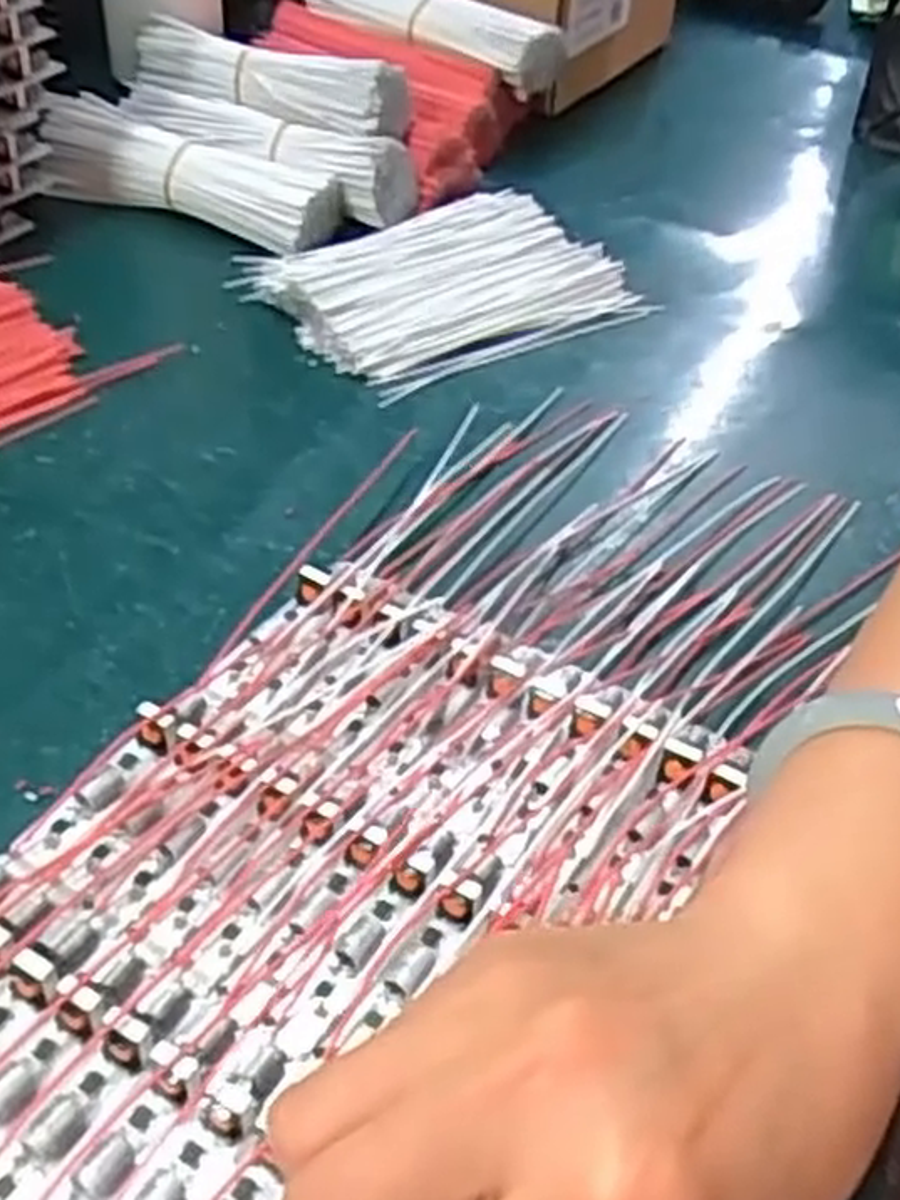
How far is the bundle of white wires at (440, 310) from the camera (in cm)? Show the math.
Edges: (231, 283), (653, 310)
Real span ≈ 19.6 cm
Apparent span = √((653 − 231)² + (310 − 283)²) = 423 px
Focal length ≈ 1210 px
Depth = focal length × real span ÷ apparent span = 1210 × 19.6 ÷ 423 = 56.1 cm
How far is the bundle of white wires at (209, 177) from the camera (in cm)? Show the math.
Edges: (42, 137), (341, 215)
Real span ≈ 14.9 cm
Apparent span = √((341 − 42)² + (215 − 137)²) = 309 px
Depth = focal length × real span ÷ apparent span = 1210 × 14.9 ÷ 309 = 58.3 cm
